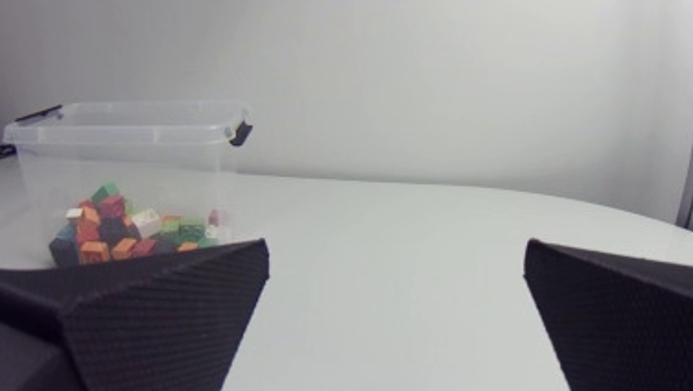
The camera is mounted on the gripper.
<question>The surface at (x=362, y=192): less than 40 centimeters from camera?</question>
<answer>no</answer>
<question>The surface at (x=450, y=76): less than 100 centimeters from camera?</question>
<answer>yes</answer>
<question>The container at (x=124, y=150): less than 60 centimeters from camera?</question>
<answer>yes</answer>
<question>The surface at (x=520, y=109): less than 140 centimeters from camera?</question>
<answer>yes</answer>
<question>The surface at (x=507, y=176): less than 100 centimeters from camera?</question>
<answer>yes</answer>
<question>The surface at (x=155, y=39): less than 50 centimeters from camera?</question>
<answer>no</answer>
